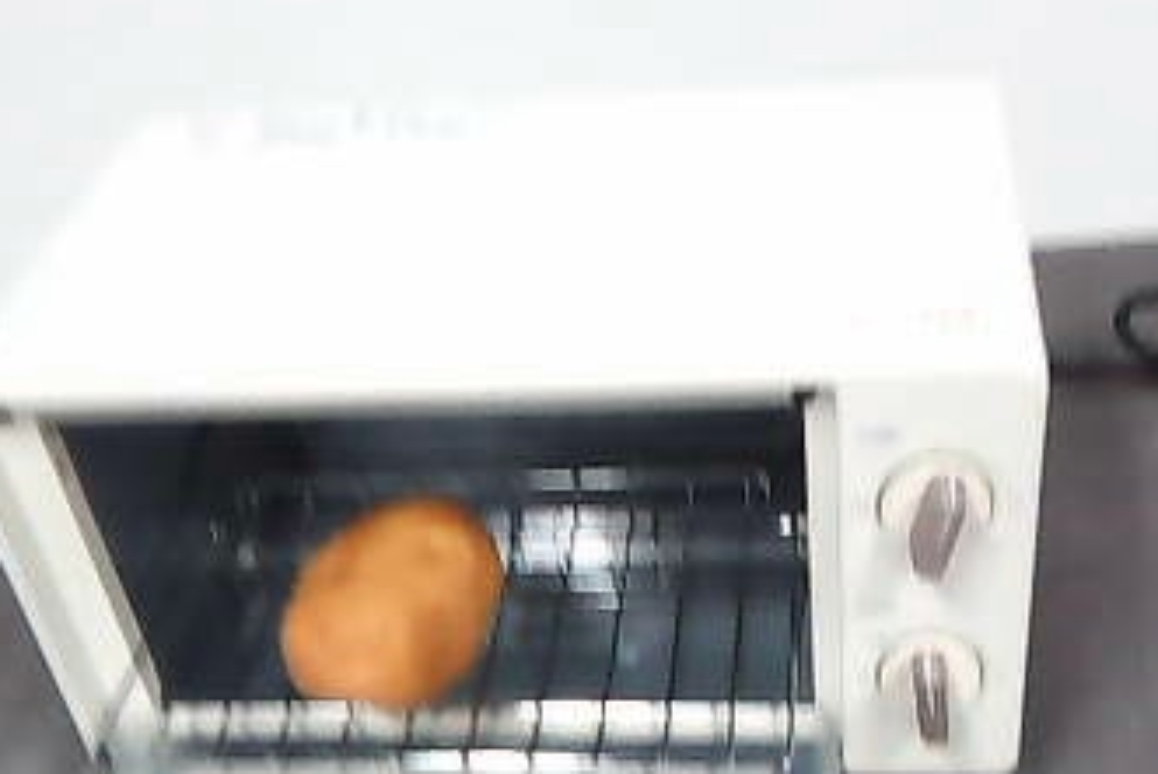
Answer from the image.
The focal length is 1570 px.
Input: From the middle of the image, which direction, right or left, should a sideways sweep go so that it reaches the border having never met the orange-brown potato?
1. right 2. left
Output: 1. right
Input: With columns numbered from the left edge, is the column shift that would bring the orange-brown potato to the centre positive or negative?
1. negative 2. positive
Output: 2. positive
